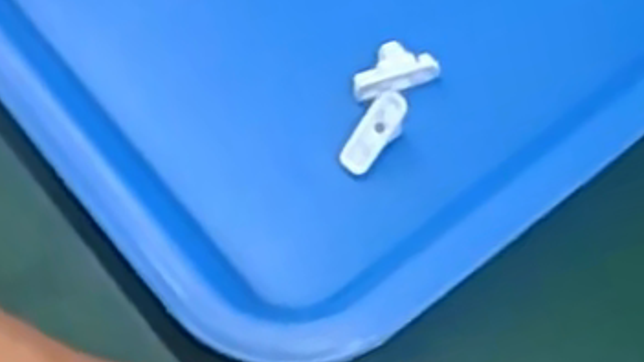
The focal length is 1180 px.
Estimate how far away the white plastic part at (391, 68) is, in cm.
31.5
